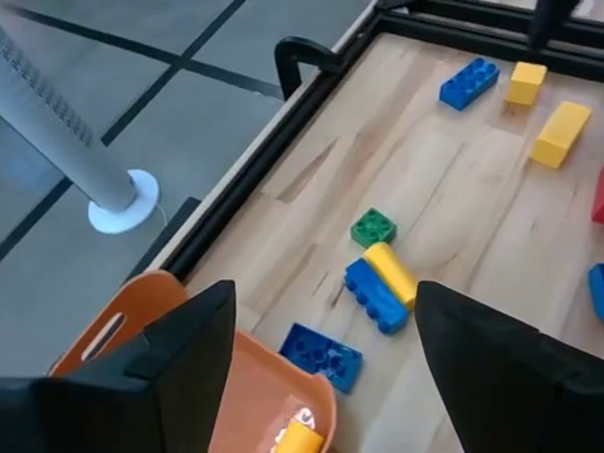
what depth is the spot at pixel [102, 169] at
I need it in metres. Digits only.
1.41
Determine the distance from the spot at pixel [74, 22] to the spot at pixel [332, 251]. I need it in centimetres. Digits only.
275
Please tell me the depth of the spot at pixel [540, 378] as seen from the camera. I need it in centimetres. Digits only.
6
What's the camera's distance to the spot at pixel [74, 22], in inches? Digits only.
95
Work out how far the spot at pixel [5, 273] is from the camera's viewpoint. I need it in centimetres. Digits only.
156
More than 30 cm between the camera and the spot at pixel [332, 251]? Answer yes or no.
yes
